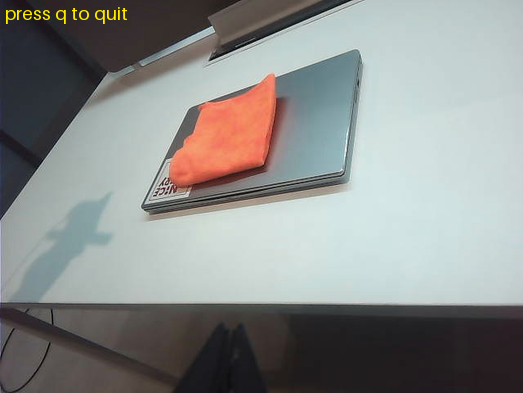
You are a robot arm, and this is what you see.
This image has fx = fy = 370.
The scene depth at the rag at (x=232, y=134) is 52.3 centimeters.
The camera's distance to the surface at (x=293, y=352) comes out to 117.6 centimeters.
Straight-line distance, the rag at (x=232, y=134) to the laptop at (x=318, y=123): 12.7 centimeters.
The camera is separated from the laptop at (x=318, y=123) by 46.8 centimeters.
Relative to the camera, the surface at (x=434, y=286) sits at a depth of 29.4 centimeters.
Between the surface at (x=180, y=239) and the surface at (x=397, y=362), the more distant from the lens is the surface at (x=397, y=362).
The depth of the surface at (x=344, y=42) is 59.4 centimeters.
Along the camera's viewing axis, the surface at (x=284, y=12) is 80.4 centimeters out.
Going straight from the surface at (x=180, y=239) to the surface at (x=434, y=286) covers 31.9 centimeters.
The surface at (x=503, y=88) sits 38.0 centimeters from the camera.
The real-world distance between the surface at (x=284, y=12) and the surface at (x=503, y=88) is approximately 54.8 centimeters.
